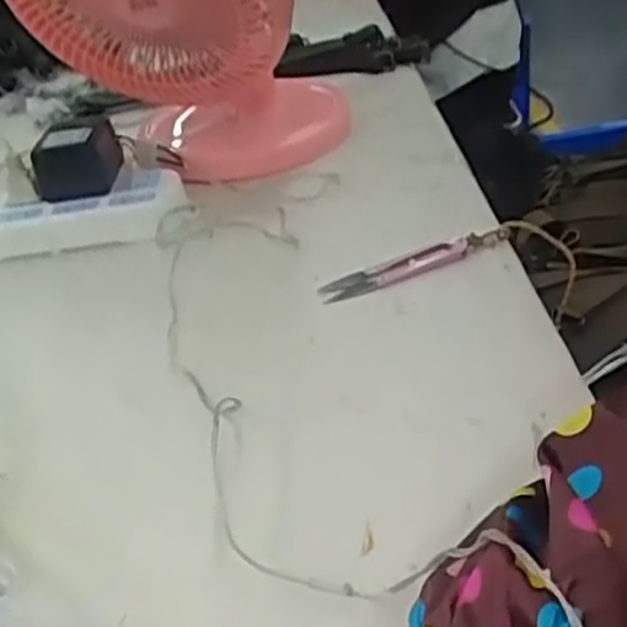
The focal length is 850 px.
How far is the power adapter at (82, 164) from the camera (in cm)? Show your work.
Endpoints: (30, 159), (123, 159)
Physical span ≈ 7.4 cm
Span in the image = 123 - 30 = 93 px
Depth = focal length * physical span / span in the image = 850 * 7.4 / 93 = 67.6 cm
